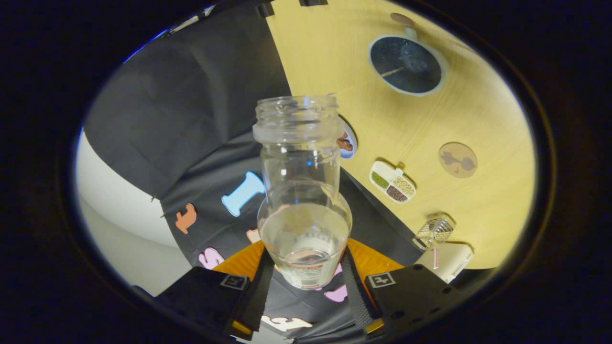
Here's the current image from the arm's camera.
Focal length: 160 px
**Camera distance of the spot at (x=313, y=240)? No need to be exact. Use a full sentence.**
Measured from the camera, the spot at (x=313, y=240) is 8 centimeters away.

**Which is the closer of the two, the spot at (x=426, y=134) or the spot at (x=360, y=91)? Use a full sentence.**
In the comparison between the spot at (x=426, y=134) and the spot at (x=360, y=91), the closer to the camera is the spot at (x=426, y=134).

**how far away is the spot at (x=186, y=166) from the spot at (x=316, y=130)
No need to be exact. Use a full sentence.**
From the spot at (x=316, y=130) to the spot at (x=186, y=166) it is 125 centimeters.

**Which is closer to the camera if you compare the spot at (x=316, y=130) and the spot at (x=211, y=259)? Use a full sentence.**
Looking at the spot at (x=316, y=130) and the spot at (x=211, y=259), the camera sits closer to the spot at (x=316, y=130).

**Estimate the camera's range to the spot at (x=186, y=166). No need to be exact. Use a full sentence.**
The spot at (x=186, y=166) appears at a camera distance of 90 centimeters.

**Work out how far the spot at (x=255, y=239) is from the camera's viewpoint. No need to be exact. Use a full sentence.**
The spot at (x=255, y=239) lies at roughly 74 centimeters from the camera.

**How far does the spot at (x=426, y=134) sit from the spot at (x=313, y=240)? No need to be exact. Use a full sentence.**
The segment joining the spot at (x=313, y=240) and the spot at (x=426, y=134) has a length of 29 centimeters.

